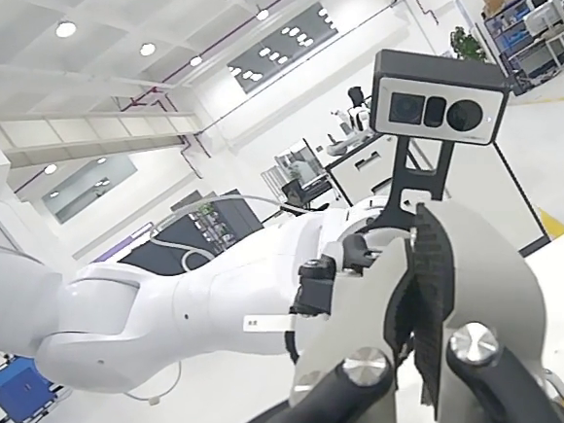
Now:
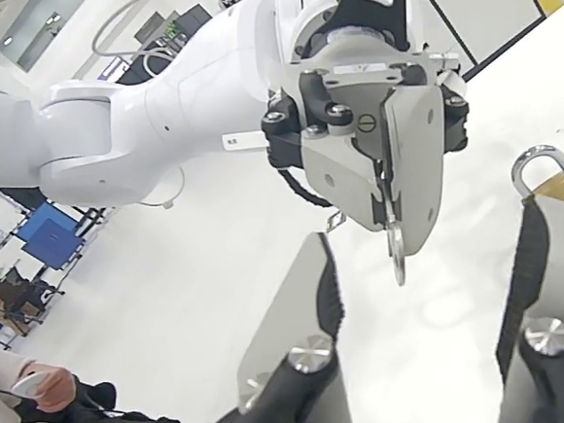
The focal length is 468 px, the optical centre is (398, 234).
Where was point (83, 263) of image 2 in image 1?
[46, 421]
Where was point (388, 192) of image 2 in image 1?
moved
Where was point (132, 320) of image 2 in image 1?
out of view
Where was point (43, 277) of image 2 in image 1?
out of view
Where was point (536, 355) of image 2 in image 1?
on the gripper
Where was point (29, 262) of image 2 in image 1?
out of view
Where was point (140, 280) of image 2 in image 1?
out of view
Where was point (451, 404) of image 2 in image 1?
out of view
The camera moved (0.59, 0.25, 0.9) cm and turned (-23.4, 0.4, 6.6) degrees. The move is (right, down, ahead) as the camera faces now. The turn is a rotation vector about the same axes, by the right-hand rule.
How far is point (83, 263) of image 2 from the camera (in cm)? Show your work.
Match in image 1: (46, 421)
Lens distortion: too large to triangulate
Estimated depth ≈ 508.2 cm
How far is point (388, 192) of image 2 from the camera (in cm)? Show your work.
Match in image 1: it moved, so can't triangulate
Estimated depth ≈ 16.1 cm
